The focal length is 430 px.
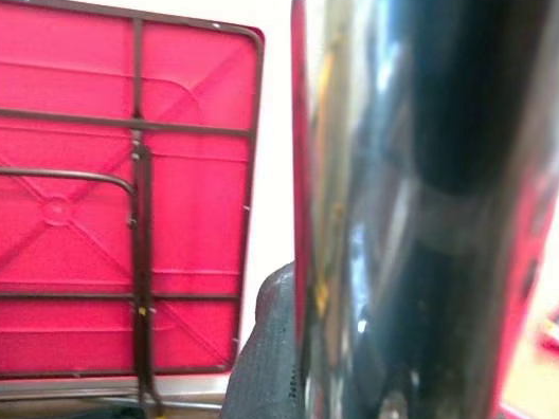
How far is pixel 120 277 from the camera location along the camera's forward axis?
99.9 centimetres

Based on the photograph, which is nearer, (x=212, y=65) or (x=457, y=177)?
(x=457, y=177)

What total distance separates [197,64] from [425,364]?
92.3 centimetres

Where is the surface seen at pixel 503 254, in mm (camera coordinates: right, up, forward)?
(38, -8, 72)

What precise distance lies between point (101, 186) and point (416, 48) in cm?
96.3

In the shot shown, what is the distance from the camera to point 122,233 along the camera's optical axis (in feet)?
3.189

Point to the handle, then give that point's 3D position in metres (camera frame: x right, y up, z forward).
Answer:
(416, 202), at (0.022, 0.001, 0.069)

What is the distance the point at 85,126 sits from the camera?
0.905 m

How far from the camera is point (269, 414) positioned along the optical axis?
75 millimetres

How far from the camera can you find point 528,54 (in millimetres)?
63

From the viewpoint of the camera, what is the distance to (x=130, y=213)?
0.950m

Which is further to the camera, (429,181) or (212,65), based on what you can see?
(212,65)

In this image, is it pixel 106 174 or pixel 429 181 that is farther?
pixel 106 174

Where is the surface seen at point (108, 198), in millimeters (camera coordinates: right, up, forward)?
(-371, 25, 946)

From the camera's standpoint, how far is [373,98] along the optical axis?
69 mm

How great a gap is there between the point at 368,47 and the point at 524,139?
28 mm

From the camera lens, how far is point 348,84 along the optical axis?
7.1cm
